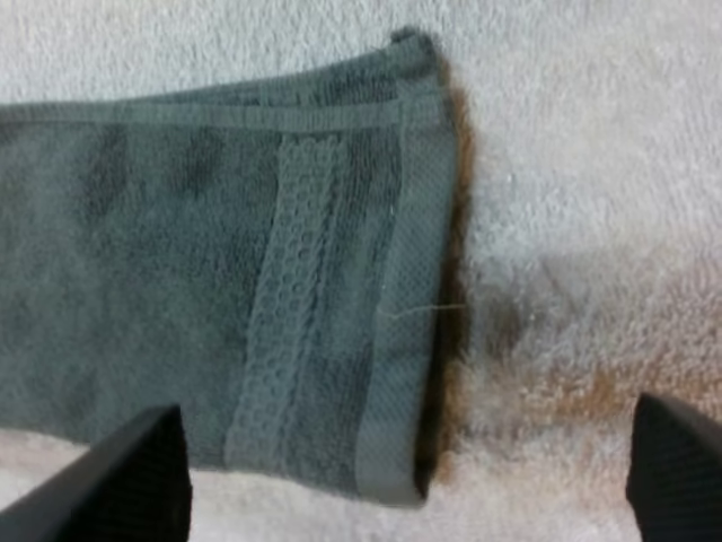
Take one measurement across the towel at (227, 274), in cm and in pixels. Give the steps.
Actual size: about 14.7 cm
Edges: (227, 85), (227, 468)
Apparent size = 468 - 85 = 383 px
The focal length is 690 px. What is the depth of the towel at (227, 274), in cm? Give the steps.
Distance from the camera = focal length * actual size / apparent size = 690 * 14.7 / 383 = 26.5 cm
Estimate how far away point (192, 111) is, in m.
0.279
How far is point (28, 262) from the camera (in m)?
0.321
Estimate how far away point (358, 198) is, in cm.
24.3
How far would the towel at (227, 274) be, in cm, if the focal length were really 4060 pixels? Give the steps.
Distance from the camera = focal length * actual size / apparent size = 4060 * 14.7 / 383 = 155.8 cm
